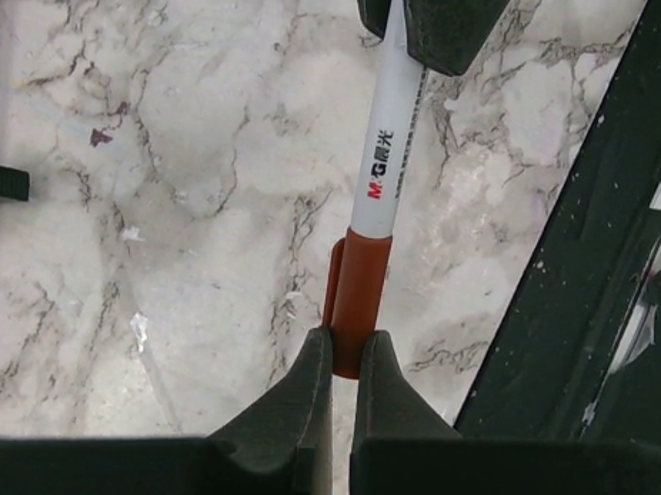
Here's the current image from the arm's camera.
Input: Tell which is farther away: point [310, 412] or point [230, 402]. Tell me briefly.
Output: The more distant is point [230, 402].
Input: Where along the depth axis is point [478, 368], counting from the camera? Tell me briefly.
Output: Looks like 273mm.
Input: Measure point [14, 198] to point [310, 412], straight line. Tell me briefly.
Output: approx 201mm
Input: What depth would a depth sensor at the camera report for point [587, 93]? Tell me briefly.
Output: About 293mm.
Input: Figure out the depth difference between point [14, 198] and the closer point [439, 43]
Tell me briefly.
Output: 138mm farther.
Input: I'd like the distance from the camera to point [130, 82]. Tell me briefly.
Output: I'd say 267mm.
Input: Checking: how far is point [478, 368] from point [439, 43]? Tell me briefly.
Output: About 205mm.
